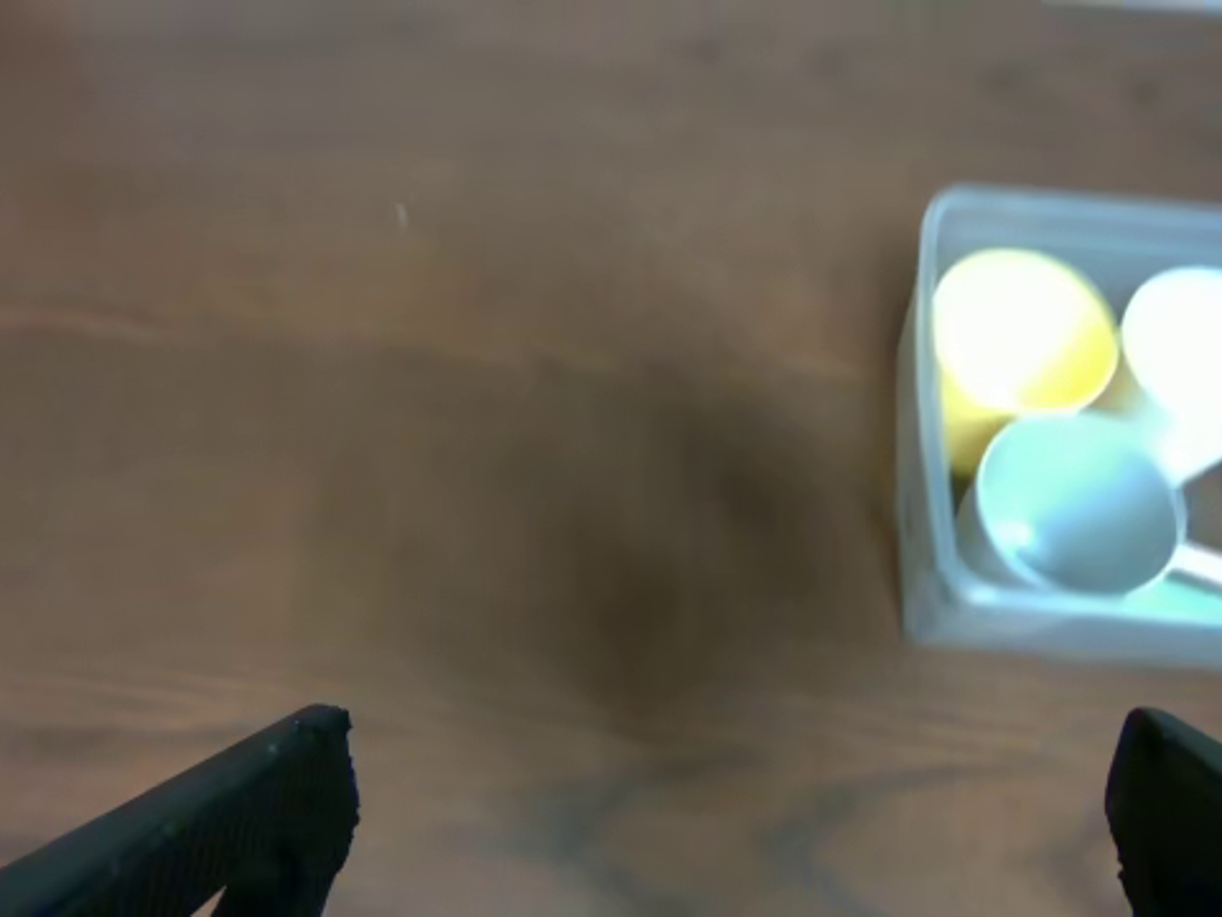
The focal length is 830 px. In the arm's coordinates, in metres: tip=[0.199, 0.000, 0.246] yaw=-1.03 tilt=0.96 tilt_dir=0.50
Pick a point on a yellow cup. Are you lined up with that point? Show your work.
Yellow cup: at (1024, 327)
Going straight down, the gripper lands at: (676, 865)
Gap right in the picture ≈ 0.141 m
Gap up in the picture ≈ 0.205 m
Picture right, in the arm's axes = (cos(yaw), sin(yaw)) = (cos(-1.03), sin(-1.03)) = (0.515, -0.857)
Picture up, in the arm's axes = (-sin(yaw), cos(yaw)) = (0.857, 0.515)
Move = gap right × picture right + gap up × picture up = 0.141 × (0.515, -0.857) + 0.205 × (0.857, 0.515) = (0.248, -0.015) m
Goal = tip + move = (0.199, 0.000) + (0.248, -0.015) = (0.447, -0.015) m
Length of the move = √(0.248² + (-0.015)²) = 0.248 m
Lined up (within 0.02 m)? 0.248 ≥ 0.02, so no
